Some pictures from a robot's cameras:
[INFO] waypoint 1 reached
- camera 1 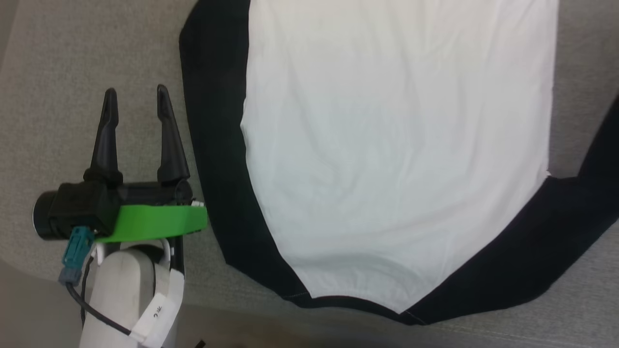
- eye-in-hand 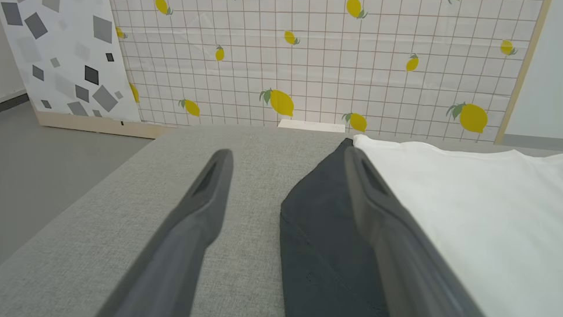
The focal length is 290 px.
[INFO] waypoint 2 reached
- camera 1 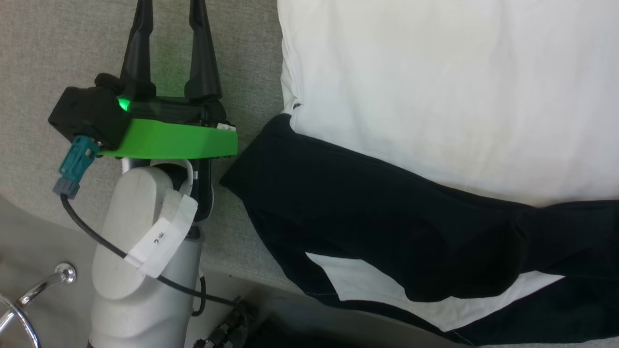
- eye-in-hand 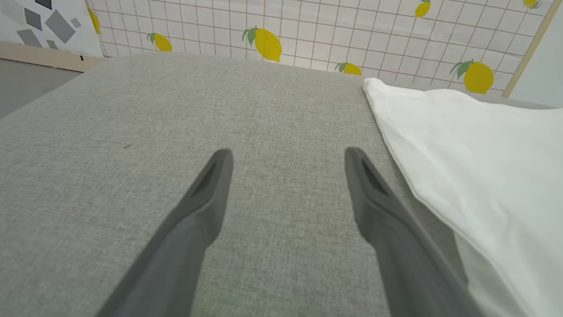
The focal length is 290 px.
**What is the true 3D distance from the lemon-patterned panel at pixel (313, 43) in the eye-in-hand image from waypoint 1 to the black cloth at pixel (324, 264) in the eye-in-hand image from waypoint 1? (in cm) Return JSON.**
{"answer_cm": 74.4}

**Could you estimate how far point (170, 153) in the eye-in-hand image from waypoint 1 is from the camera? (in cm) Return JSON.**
{"answer_cm": 41.4}

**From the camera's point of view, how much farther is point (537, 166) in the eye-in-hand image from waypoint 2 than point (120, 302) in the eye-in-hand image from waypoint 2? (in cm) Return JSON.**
{"answer_cm": 14.4}

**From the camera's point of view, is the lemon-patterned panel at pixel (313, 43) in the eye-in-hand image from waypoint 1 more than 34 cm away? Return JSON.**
{"answer": true}

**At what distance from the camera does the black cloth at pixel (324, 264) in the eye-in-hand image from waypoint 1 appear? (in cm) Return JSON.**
{"answer_cm": 22.6}

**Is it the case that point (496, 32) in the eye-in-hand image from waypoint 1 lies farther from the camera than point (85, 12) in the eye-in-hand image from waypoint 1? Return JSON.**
{"answer": false}

